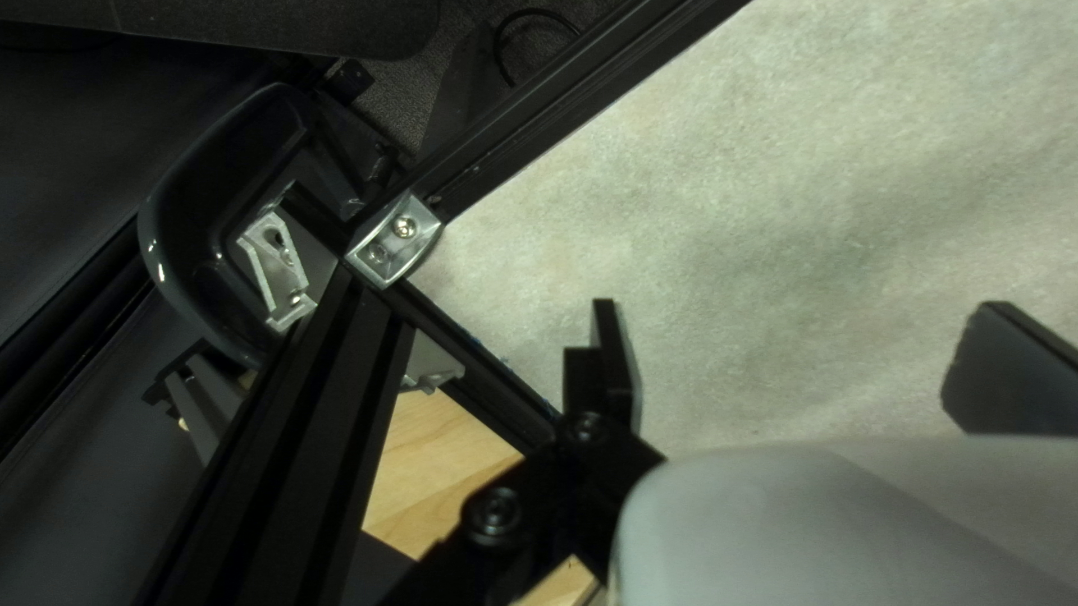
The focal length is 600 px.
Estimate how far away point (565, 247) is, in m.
0.238
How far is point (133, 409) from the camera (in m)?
0.502
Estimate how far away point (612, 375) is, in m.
0.115
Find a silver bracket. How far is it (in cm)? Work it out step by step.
Location: (394, 238)
Opposite edges: (359, 271), (427, 208)
Span in the image = √((427 − 359)² + (271 − 208)²) = 93 px
Physical span ≈ 3.5 cm
Distance from the camera = focal length × physical span ÷ span in the image = 600 × 3.5 ÷ 93 = 22.6 cm
